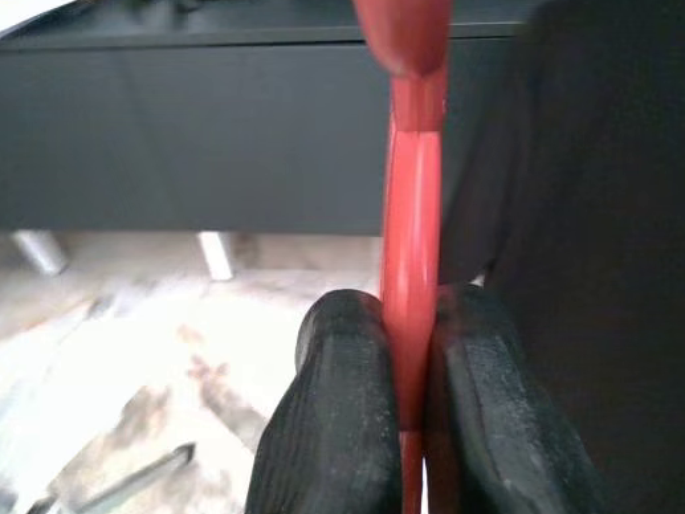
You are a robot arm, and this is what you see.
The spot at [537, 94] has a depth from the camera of 341mm.
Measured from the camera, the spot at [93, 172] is 864mm away.
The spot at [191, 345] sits 1031mm from the camera.
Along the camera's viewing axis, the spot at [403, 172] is 80mm out.
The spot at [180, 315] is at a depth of 1083mm.
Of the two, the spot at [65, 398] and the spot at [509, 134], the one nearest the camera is the spot at [509, 134].
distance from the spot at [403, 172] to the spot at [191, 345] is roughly 1012mm
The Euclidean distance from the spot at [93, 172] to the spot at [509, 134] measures 705mm.
